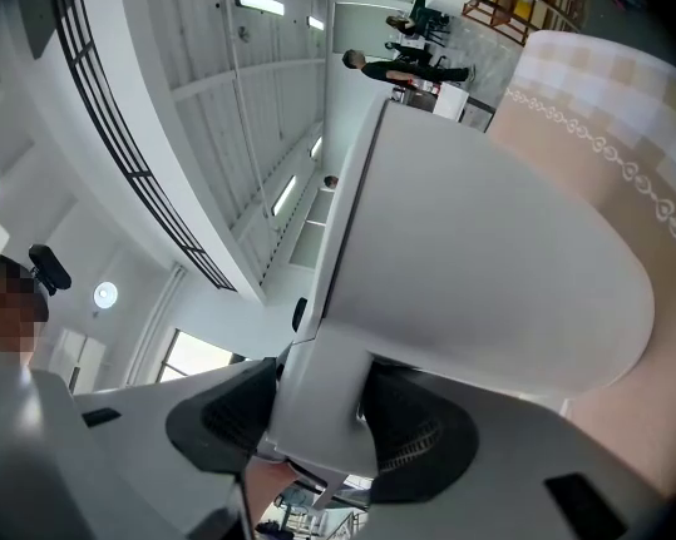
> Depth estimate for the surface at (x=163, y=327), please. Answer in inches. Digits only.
129.1
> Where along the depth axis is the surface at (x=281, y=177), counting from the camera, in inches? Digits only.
136.2
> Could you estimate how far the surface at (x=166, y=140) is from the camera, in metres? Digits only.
0.952
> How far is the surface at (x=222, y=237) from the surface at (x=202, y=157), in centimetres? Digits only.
98.6
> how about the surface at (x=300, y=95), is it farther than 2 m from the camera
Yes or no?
yes
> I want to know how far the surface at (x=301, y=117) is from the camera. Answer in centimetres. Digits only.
378.2
